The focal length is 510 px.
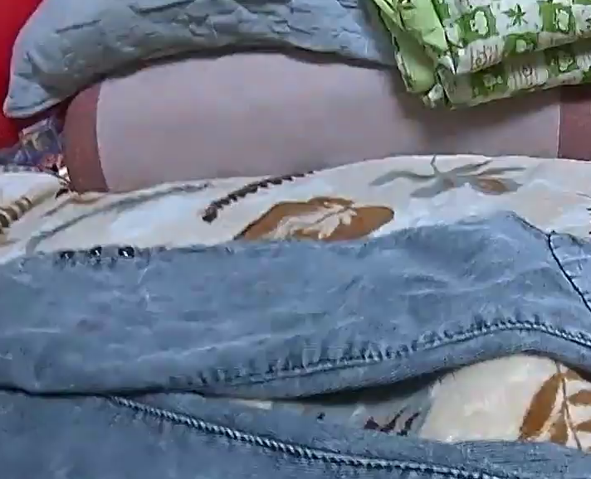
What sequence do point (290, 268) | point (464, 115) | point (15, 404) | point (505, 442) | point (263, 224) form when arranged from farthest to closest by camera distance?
point (464, 115) > point (263, 224) > point (290, 268) > point (15, 404) > point (505, 442)

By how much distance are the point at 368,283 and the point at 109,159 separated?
1.739 feet

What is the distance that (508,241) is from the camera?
0.297m

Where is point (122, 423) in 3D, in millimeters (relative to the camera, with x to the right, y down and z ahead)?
(-93, 91, 245)

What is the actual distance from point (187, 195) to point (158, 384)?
0.352m

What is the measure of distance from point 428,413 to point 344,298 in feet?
0.317

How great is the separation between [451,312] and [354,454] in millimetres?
87

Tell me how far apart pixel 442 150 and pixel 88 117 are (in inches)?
19.67

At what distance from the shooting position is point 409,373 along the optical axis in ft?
0.723

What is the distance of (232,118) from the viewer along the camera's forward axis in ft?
2.142

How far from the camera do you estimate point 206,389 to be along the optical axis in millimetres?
250

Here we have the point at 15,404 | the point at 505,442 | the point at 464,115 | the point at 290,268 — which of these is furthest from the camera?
the point at 464,115

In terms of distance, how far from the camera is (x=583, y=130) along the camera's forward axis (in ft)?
1.844

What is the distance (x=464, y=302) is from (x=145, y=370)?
0.560 feet

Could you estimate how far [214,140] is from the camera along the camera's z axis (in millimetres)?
664

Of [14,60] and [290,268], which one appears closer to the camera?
[290,268]

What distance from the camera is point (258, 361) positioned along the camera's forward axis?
24.8 centimetres

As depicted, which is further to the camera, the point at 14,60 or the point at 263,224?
the point at 14,60

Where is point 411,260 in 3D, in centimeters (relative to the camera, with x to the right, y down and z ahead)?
(7.5, 1.3, 32.9)

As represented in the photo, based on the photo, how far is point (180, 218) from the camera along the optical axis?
51.3 centimetres

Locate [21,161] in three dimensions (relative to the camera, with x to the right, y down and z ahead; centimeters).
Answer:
(-44.3, -15.6, 74.9)

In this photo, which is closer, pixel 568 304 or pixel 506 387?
pixel 506 387

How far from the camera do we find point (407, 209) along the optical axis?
1.488ft
